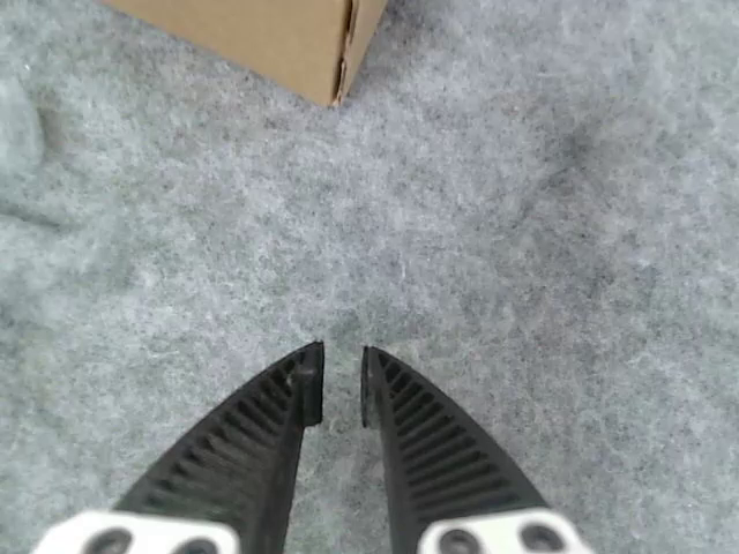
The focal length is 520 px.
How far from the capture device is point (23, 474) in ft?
0.44

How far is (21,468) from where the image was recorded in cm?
13.3

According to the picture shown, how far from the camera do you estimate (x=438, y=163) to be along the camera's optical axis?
0.504 ft

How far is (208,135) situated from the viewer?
0.15 m

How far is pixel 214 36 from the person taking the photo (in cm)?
14.0

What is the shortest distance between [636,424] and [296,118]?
132 millimetres

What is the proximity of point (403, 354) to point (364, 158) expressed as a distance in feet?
0.19

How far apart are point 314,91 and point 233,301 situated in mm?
62

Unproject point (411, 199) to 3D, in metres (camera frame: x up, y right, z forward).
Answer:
(0.023, 0.009, 0.152)

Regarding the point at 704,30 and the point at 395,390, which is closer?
the point at 395,390

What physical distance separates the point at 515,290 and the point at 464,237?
2.1 centimetres

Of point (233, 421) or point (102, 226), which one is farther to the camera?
point (102, 226)

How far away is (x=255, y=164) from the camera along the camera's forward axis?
0.15m

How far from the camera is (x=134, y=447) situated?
136 mm

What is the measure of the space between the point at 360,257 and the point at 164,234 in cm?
5.4

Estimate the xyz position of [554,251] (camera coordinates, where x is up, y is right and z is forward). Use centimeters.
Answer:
(0.8, 5.2, 15.4)

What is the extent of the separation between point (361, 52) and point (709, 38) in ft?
0.37

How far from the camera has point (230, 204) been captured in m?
0.15

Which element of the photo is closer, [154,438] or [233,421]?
[233,421]

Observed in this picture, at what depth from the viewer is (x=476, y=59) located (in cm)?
15.7

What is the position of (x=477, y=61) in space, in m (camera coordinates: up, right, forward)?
(0.065, 0.029, 0.157)
